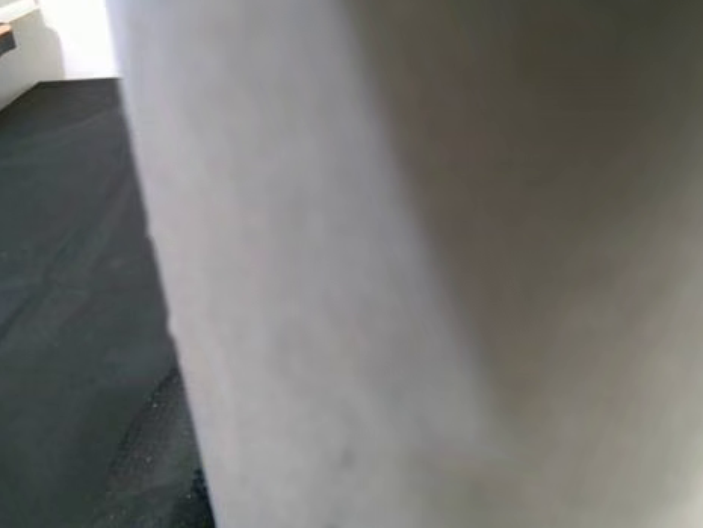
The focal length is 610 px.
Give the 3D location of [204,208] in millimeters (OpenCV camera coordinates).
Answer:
(-14, -5, 57)

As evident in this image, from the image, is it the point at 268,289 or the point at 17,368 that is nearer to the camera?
the point at 268,289

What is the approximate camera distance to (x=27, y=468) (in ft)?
0.75

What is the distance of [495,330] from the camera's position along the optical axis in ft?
0.18

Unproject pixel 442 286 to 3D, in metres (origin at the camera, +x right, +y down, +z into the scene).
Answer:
(0.008, 0.002, 0.054)

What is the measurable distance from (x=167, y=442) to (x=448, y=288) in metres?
0.04

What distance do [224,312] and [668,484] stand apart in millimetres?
47

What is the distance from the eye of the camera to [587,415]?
2.25 inches

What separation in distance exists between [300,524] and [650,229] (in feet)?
0.15

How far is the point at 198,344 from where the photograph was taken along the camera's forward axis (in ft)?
0.22

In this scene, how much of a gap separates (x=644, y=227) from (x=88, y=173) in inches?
16.51

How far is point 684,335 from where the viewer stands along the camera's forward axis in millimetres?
54

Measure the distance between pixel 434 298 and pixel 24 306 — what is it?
0.984ft

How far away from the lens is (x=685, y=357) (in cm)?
5.5

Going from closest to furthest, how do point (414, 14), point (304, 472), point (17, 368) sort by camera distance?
1. point (414, 14)
2. point (304, 472)
3. point (17, 368)

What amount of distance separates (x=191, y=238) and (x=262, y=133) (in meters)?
0.01

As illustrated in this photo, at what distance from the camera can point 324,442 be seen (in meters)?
0.06

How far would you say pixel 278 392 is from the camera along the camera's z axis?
62mm

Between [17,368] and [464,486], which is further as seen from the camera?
[17,368]

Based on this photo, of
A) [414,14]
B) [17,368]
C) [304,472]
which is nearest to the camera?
[414,14]

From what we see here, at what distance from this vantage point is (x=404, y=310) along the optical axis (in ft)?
0.18

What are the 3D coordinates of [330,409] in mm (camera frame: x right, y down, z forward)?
(-2, 14, 61)

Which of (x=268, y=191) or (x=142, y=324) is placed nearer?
(x=268, y=191)
